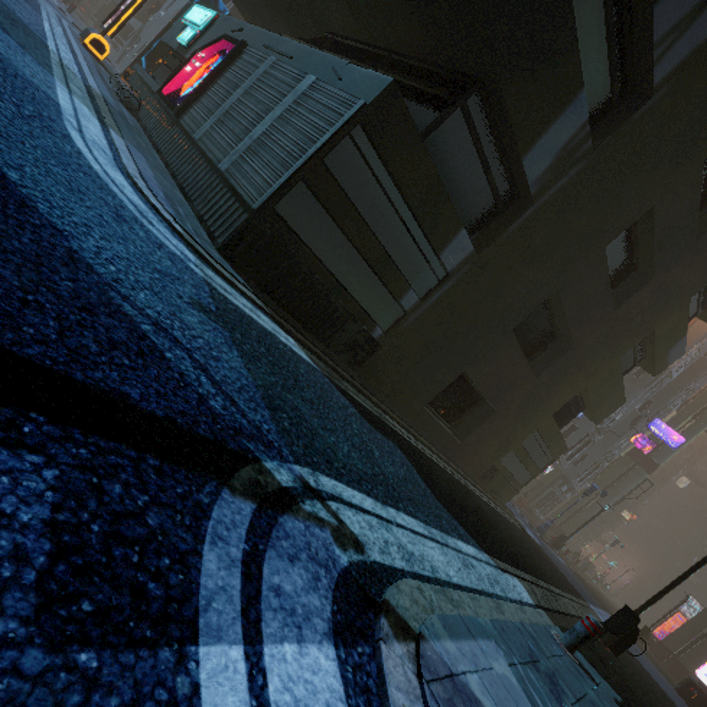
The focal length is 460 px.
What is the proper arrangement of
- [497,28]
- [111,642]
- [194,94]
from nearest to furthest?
1. [111,642]
2. [497,28]
3. [194,94]

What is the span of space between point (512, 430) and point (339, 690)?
14.8 m

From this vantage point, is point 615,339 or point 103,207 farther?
point 615,339

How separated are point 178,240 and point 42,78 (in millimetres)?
2923

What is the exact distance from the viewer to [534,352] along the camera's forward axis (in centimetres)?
1430

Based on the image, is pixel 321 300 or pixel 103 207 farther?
pixel 321 300

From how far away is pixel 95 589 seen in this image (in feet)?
4.05

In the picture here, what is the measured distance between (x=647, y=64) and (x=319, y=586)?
35.9 feet

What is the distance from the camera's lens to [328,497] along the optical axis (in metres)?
3.18

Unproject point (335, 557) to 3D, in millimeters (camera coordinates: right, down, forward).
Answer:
(-104, 1178, 2598)

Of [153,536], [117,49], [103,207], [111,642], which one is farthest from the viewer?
[117,49]

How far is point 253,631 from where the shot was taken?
159 cm

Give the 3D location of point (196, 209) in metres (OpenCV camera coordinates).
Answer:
(-2.62, -2.38, 7.85)

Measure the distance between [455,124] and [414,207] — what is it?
156cm

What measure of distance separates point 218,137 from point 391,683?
911 cm

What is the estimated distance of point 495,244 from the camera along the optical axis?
31.7 ft

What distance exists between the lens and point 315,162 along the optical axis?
22.5 feet

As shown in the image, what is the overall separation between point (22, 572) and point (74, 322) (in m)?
1.38

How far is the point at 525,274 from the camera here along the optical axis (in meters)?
10.8

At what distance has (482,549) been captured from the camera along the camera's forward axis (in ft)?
22.1

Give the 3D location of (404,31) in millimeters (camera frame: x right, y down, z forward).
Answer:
(943, -5908, 8800)

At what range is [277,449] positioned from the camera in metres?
3.09

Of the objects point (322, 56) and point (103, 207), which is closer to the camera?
point (103, 207)
